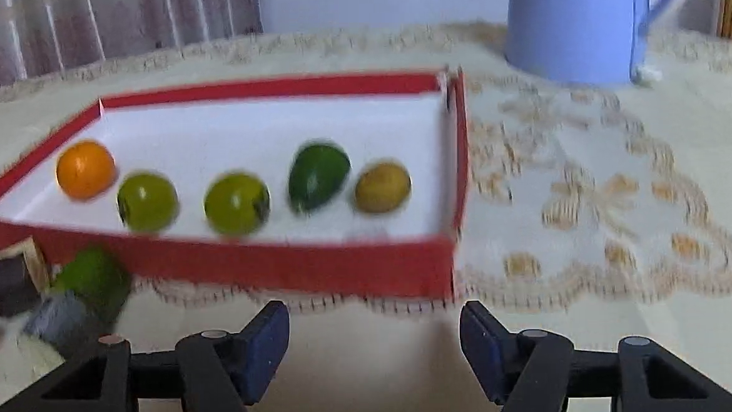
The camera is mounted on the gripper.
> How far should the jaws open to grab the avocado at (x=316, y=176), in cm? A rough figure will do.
3 centimetres
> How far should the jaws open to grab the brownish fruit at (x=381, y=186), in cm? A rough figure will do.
3 centimetres
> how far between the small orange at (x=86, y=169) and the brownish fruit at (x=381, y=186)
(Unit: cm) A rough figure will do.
20 centimetres
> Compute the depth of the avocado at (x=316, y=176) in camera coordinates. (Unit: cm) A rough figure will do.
25 centimetres
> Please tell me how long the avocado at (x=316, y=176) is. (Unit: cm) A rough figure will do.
4 centimetres
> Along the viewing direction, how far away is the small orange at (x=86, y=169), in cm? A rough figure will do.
27 centimetres
